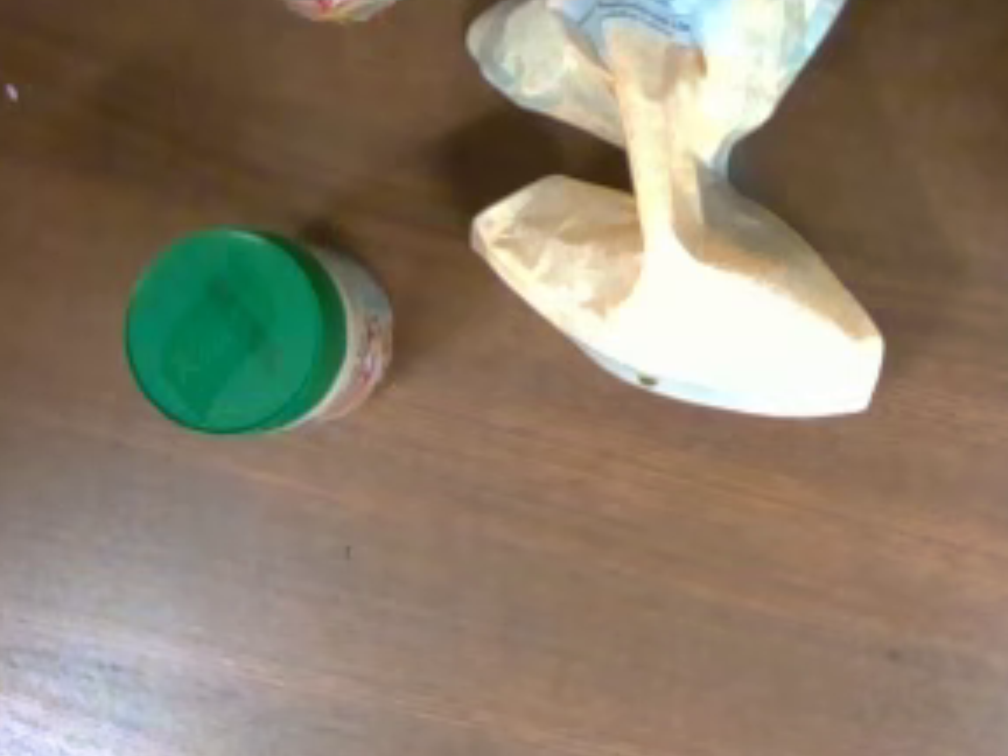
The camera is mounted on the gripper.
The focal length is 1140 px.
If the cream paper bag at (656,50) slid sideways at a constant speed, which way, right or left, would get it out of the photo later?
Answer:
left
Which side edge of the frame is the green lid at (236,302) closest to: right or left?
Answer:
left
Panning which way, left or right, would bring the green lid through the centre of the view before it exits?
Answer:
left
